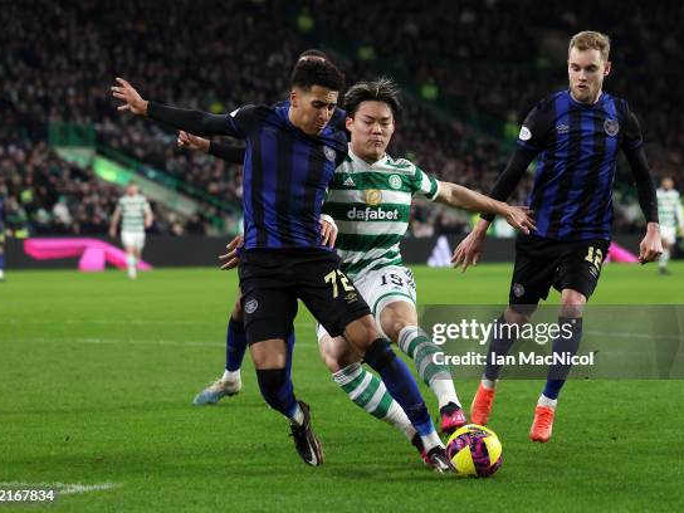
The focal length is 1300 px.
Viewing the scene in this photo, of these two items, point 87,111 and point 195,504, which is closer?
point 195,504

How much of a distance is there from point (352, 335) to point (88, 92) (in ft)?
101

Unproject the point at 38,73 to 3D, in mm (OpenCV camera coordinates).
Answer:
(-8253, -4972, 35415)

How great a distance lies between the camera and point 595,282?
7649 millimetres

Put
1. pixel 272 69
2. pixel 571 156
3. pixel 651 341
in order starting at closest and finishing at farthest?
pixel 571 156 < pixel 651 341 < pixel 272 69

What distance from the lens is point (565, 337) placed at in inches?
300

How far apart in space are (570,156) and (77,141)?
1109 inches

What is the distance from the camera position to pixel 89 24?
1510 inches

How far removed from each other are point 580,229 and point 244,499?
10.1 feet

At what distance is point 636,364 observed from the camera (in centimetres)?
1119

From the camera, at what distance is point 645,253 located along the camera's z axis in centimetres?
773

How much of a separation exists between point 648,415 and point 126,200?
2069 cm

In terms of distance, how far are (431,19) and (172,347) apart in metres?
37.9

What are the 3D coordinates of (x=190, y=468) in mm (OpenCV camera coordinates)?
(-734, 1026, 6308)

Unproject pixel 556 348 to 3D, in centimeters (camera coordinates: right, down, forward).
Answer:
(126, 54, 766)

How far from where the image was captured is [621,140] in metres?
7.75

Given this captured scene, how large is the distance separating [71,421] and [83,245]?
2397 cm

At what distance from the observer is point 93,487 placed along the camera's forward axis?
5.77 m

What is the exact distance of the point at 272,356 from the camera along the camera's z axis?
633 cm

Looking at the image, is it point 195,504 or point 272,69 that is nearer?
point 195,504

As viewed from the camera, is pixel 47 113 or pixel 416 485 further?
pixel 47 113

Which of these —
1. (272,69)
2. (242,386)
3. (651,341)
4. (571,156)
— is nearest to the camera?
(571,156)

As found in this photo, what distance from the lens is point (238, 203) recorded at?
35.5 m
